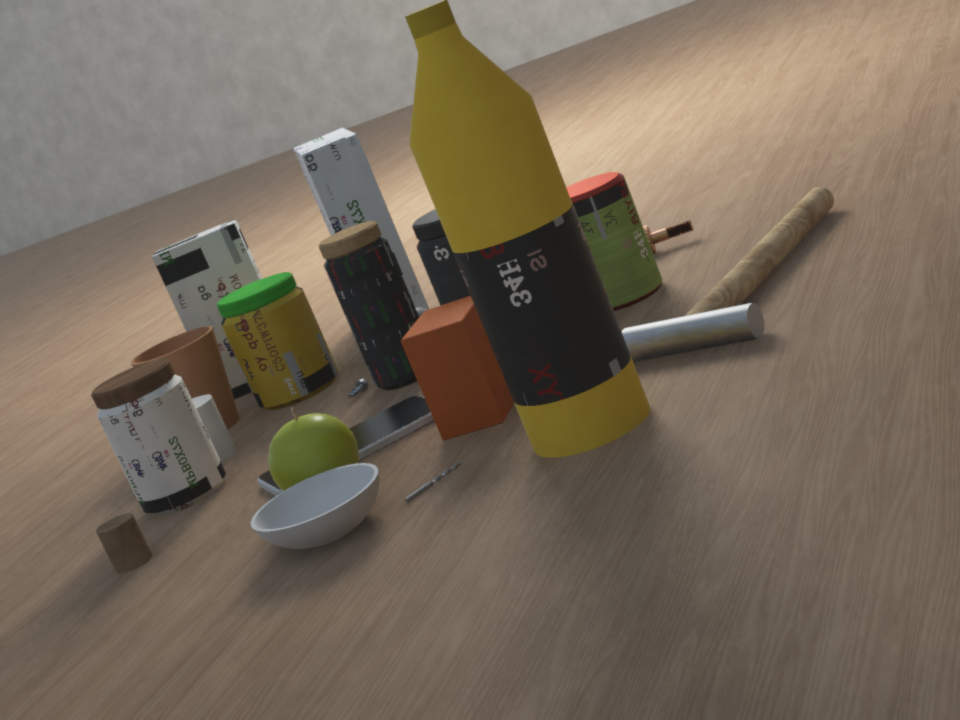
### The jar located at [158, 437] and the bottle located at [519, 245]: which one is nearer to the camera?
bottle

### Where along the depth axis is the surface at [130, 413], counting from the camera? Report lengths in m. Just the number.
1.22

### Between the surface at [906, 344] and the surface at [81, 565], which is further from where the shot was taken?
surface at [81, 565]

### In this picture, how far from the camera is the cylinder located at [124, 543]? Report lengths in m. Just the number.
1.14

